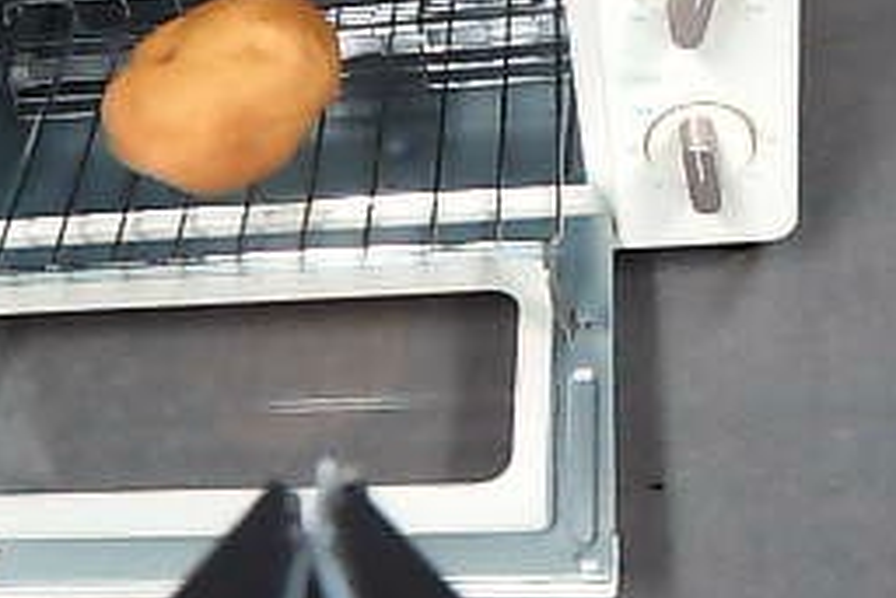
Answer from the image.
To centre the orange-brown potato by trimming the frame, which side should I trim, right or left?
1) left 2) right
2) right
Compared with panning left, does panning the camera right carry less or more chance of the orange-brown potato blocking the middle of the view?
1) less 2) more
1) less
